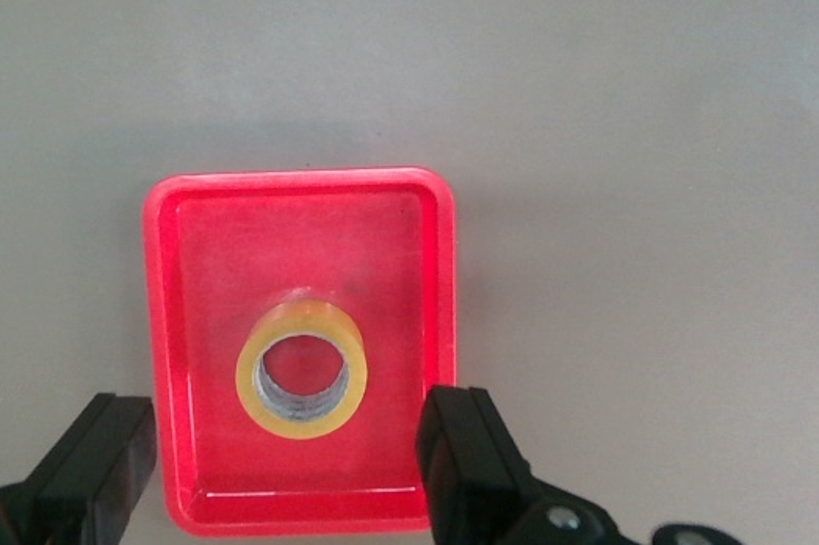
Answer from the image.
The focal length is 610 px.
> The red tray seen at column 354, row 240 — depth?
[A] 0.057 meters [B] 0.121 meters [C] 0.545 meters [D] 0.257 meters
C
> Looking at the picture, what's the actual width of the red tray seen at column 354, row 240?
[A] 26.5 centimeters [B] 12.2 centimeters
A
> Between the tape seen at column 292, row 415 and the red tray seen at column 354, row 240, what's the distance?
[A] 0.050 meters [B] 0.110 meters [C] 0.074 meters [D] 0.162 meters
D
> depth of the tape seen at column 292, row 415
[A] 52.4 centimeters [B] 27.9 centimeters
A
